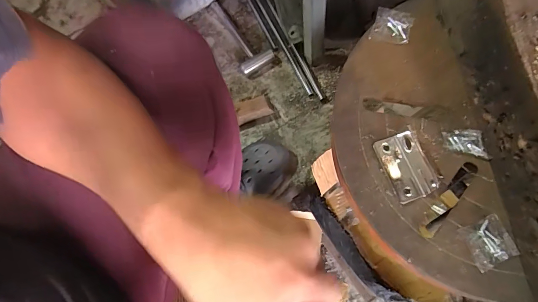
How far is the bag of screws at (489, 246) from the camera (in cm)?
28.0
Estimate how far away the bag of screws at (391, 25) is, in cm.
33.5
